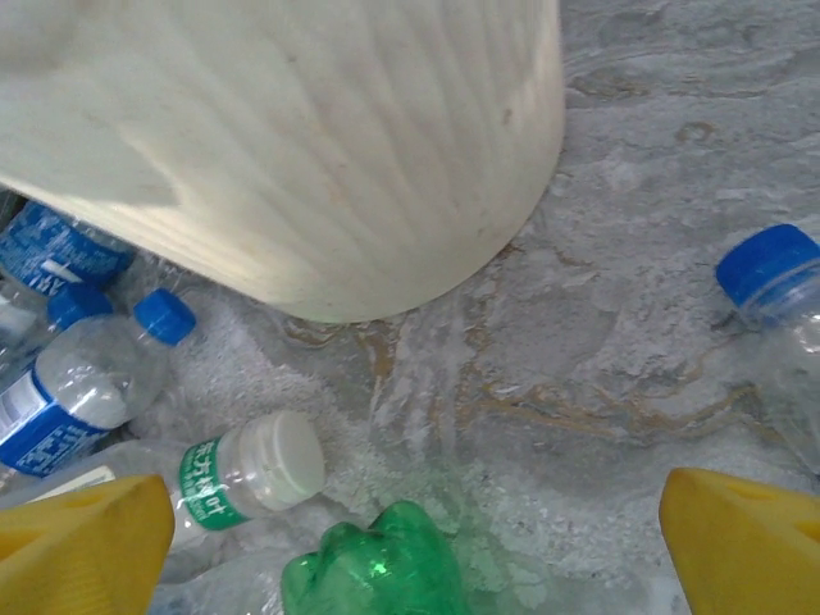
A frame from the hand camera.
With x increasing to the right across the image, is the x-coordinate of the blue-capped bottle at x=770, y=274 greater than that of the white cap at x=279, y=442?
A: yes
B: no
Answer:
A
Would a coin placed midway between the white cap at x=279, y=442 and the blue-capped bottle at x=770, y=274 be on the left of the blue-capped bottle at x=770, y=274 in the photo?
A: no
B: yes
Answer:
B
